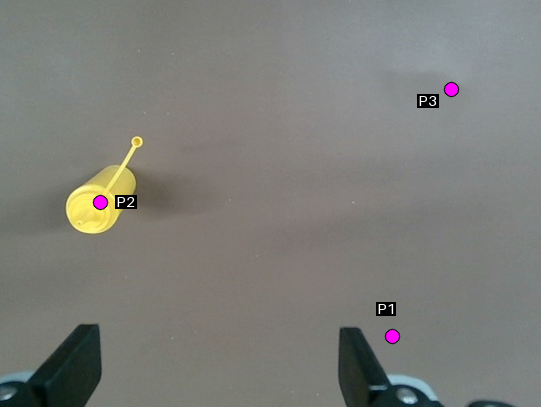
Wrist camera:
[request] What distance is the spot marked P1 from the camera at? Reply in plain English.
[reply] Its depth is about 63.9 centimeters.
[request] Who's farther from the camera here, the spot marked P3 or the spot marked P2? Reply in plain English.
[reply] The spot marked P3 is the more distant one.
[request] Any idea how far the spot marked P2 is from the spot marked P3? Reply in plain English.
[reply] Roughly 47.9 centimeters.
